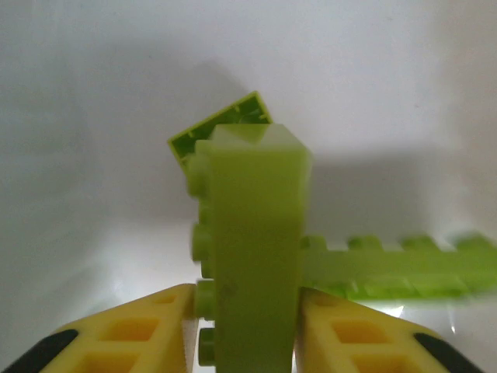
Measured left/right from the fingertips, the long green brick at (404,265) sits 4.4 centimetres right.
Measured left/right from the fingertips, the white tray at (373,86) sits 4.4 centimetres right.
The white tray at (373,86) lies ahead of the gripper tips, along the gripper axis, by 4.2 centimetres.
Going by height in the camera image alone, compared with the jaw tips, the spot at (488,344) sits lower.
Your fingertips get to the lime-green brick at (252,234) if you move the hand 0.1 centimetres right, 3.5 centimetres up and 1.6 centimetres back.
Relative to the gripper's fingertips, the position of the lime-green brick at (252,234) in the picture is higher.
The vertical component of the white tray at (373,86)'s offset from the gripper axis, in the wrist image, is 5.8 centimetres up.
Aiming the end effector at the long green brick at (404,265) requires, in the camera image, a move up.
